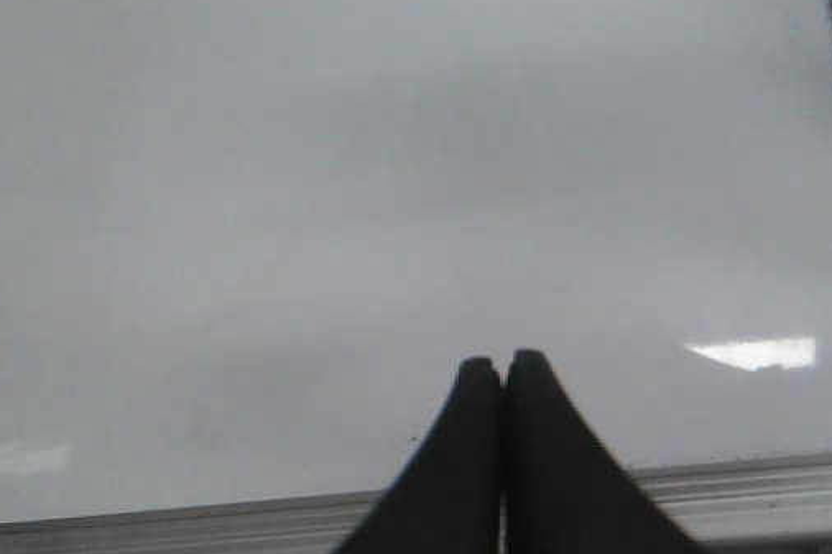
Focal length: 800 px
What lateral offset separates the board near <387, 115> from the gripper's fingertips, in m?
For the board near <387, 115>: 0.031 m left.

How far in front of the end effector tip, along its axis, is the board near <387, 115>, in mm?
113 mm from the fingertips.

